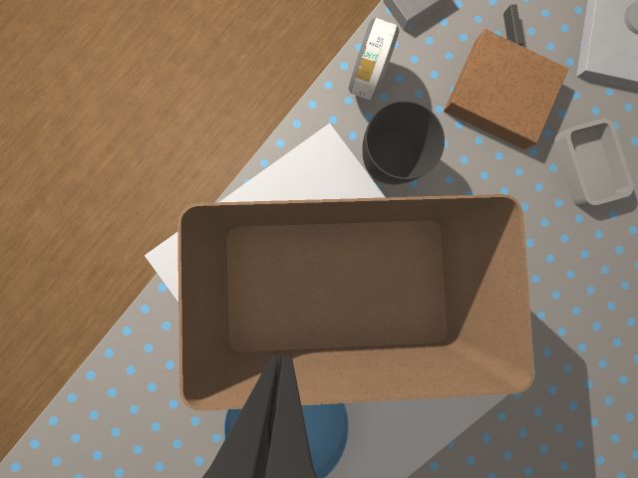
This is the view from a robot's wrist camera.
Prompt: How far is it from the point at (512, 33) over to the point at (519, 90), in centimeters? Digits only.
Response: 8.5

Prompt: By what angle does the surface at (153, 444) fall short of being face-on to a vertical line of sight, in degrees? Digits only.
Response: 0

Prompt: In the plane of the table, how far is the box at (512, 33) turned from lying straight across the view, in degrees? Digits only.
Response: 83

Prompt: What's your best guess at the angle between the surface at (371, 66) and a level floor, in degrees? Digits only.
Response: 39

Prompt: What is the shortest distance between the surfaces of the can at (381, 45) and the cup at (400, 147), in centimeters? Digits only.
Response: 2.7

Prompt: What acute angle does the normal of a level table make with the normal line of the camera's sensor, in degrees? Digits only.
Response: 4

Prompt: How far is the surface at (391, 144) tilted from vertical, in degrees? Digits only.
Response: 90

